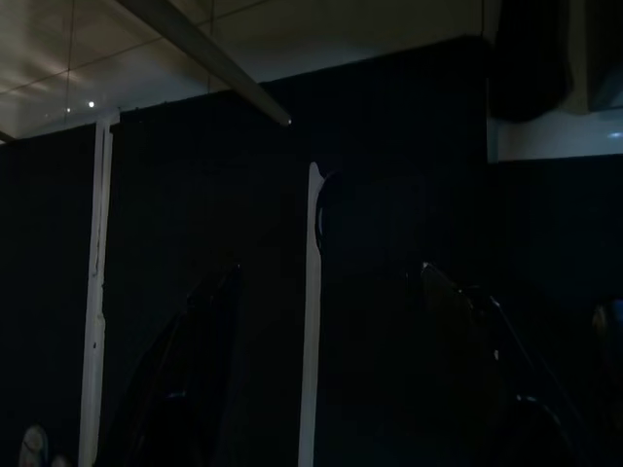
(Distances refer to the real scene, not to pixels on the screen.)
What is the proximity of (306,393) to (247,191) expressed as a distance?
0.35 meters

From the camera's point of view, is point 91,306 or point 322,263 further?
point 91,306

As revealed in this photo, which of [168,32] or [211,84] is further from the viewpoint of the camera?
[211,84]

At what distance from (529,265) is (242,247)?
44.1cm

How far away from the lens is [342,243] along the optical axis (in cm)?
61.3

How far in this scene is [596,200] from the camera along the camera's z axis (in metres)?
0.49

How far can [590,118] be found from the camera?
0.50 meters

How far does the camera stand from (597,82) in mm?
474

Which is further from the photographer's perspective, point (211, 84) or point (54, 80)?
point (54, 80)

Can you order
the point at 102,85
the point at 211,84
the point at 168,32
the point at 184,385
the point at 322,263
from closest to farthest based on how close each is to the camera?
the point at 184,385 < the point at 168,32 < the point at 322,263 < the point at 211,84 < the point at 102,85

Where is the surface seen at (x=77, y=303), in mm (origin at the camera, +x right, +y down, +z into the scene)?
(-515, 153, 857)

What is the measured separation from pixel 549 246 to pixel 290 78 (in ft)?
1.58

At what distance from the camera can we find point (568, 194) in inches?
19.81

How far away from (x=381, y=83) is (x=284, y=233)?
28.1cm

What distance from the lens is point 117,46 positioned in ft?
2.94

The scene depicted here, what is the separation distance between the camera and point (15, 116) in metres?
1.01

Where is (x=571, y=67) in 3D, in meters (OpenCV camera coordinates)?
(0.333, -0.214, 0.510)

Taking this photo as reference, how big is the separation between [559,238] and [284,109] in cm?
45.0

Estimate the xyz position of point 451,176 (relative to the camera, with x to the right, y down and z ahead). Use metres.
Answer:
(0.193, -0.080, 0.560)

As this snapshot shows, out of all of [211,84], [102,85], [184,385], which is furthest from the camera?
[102,85]

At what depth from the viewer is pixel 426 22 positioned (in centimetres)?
59.7

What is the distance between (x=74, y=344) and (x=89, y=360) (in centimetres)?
5.7

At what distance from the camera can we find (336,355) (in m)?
0.60
